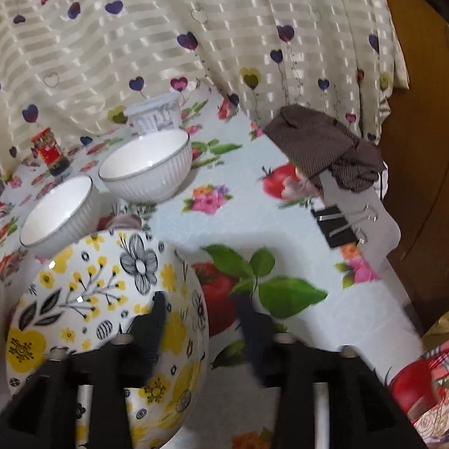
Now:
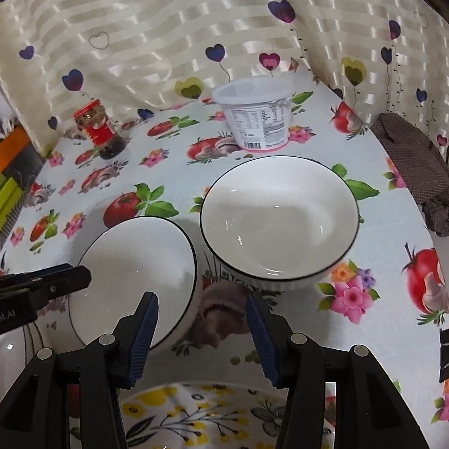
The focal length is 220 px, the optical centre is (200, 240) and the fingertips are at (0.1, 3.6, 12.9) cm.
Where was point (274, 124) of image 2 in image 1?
[164, 123]
